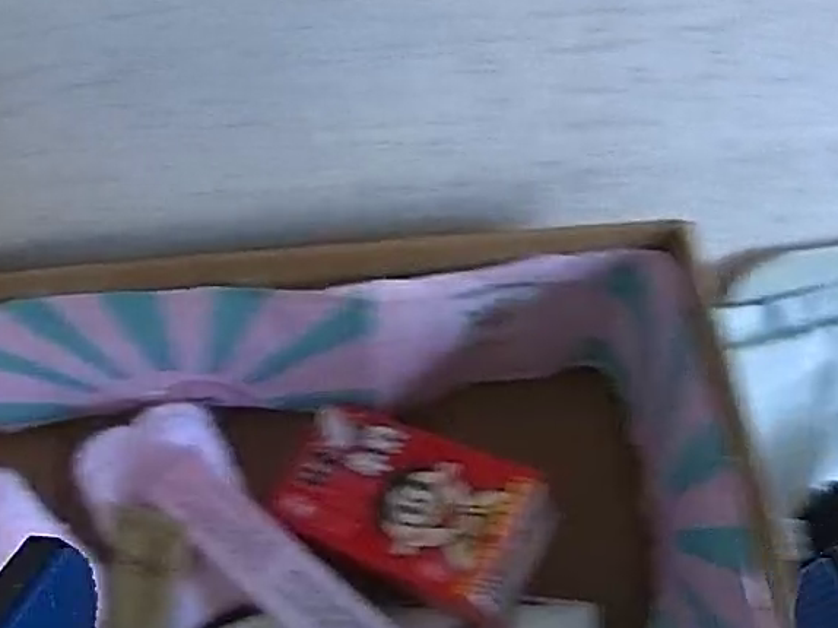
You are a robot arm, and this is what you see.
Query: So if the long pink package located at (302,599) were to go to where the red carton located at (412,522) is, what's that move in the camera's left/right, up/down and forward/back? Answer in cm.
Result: right 3.8 cm, up 2.8 cm and forward 0.2 cm
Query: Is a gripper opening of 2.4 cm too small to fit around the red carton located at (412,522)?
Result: yes
